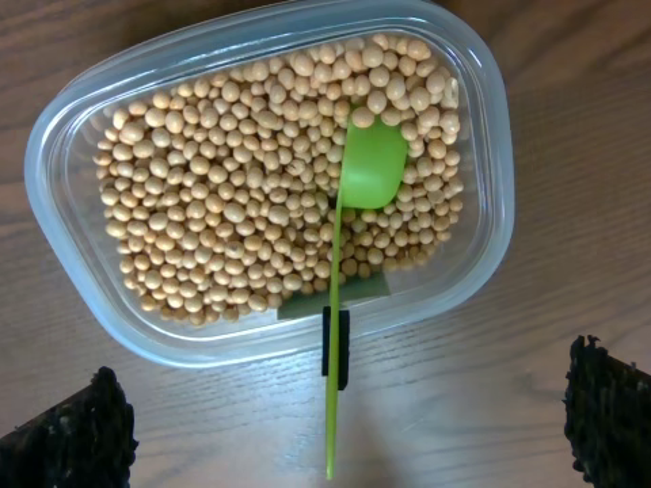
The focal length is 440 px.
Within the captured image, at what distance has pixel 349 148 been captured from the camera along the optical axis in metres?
0.16

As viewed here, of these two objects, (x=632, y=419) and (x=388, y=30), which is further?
(x=388, y=30)

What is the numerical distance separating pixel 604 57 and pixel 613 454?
0.627ft

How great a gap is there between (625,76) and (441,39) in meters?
0.13

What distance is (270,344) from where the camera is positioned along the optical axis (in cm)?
17.6

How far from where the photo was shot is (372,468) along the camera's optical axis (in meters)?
0.32

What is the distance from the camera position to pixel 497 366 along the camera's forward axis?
0.921 ft

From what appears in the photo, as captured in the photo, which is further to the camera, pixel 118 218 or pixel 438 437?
pixel 438 437

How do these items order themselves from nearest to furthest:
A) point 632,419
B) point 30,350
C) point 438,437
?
point 632,419, point 30,350, point 438,437

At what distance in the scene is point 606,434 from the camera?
80 millimetres

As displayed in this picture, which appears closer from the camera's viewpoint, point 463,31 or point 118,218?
point 463,31

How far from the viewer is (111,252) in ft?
0.55

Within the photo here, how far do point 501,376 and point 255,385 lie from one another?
0.16 meters

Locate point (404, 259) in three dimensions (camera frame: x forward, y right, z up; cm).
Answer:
(18.5, 3.3, -0.7)

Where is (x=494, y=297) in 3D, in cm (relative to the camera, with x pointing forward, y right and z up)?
(25.8, 10.0, -3.2)

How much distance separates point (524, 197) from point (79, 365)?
27.4cm

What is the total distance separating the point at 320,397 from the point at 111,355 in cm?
13.1

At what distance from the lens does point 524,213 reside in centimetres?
23.5

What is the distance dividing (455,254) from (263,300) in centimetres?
7.9

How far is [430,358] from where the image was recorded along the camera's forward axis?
276mm

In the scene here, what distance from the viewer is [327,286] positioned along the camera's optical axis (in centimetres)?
18.6

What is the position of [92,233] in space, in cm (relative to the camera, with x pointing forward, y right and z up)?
(16.2, -8.5, 0.4)

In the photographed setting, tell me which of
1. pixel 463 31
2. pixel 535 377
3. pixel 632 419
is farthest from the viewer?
pixel 535 377
